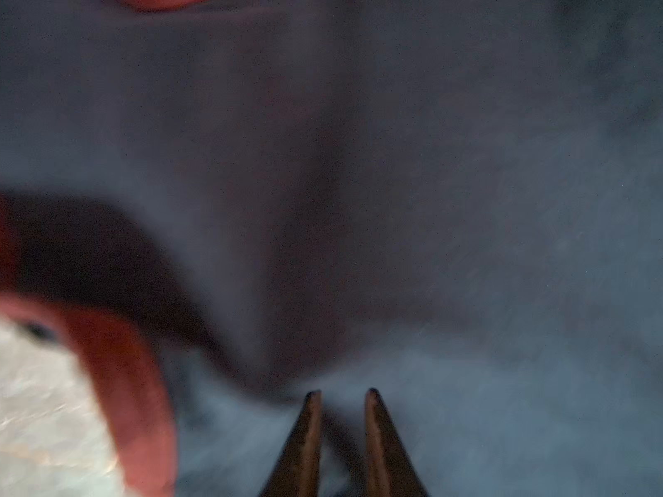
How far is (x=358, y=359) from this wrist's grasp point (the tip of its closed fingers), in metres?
0.04

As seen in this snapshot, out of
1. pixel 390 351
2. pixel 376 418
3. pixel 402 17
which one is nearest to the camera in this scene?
pixel 376 418

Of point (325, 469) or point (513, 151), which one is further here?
point (325, 469)

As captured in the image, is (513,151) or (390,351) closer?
(513,151)

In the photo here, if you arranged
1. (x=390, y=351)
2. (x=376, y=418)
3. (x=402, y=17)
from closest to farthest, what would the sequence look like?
(x=376, y=418), (x=402, y=17), (x=390, y=351)

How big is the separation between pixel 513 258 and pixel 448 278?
0.089ft

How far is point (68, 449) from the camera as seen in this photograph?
171 mm

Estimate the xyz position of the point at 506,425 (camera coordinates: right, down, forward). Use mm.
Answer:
(79, 75, 123)

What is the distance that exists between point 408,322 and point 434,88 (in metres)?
0.09

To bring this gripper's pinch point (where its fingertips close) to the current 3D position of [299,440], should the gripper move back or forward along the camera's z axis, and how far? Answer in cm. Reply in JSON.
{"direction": "back", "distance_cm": 2.2}

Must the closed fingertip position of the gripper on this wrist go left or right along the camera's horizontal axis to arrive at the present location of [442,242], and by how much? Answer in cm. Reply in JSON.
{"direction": "right", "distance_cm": 4.4}

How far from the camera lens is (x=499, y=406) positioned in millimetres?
122

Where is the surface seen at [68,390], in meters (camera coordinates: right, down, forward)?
(-0.147, 0.074, 0.163)

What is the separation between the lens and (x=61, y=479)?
0.578 feet

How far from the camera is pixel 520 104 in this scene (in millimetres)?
103

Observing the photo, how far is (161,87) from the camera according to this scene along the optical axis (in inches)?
4.71

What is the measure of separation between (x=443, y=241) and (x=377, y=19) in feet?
0.28

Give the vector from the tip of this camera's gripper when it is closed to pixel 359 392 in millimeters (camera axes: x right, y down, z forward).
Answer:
(10, 15, 40)

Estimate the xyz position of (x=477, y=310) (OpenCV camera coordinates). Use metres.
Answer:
(0.064, 0.025, 0.118)

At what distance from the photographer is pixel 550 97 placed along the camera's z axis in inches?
3.96

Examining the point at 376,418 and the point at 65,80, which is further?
the point at 65,80

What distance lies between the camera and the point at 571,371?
4.53 inches

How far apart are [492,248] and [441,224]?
2.3 cm

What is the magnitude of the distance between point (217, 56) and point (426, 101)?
3.41 inches

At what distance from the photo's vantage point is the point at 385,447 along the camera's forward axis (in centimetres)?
6.8

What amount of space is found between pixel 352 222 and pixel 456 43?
75 millimetres

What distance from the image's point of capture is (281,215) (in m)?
0.12
